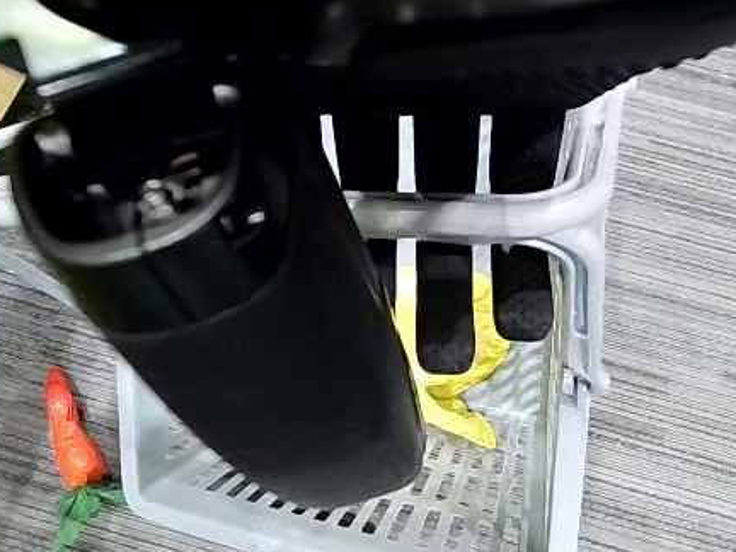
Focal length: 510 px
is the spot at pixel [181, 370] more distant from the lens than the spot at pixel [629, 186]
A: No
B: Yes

A

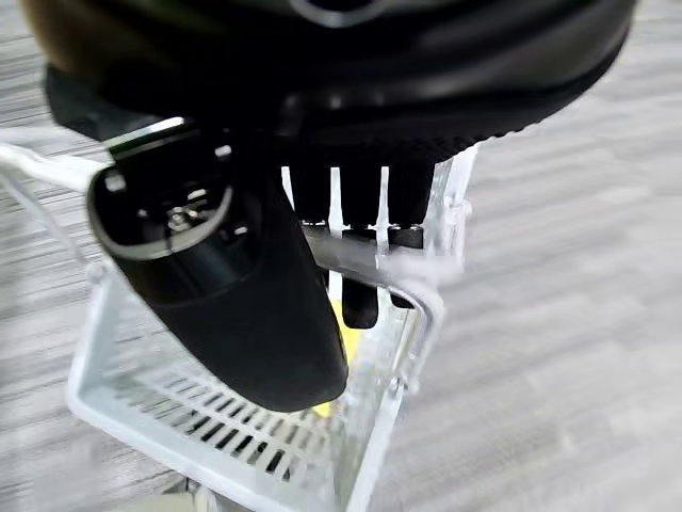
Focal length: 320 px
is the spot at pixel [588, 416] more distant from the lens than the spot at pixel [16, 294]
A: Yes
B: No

B

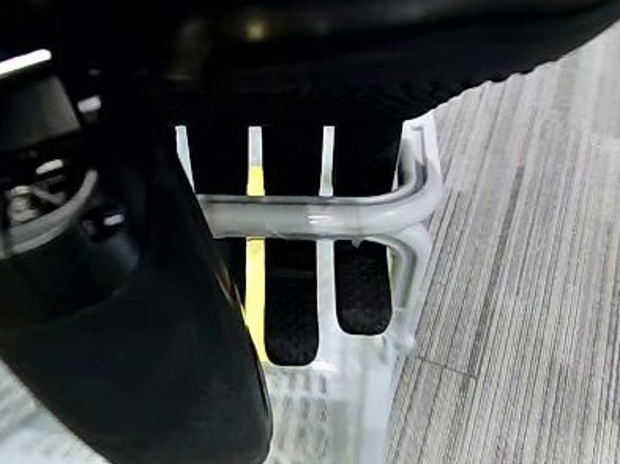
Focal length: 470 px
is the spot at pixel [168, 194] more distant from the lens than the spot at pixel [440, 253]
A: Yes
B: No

B

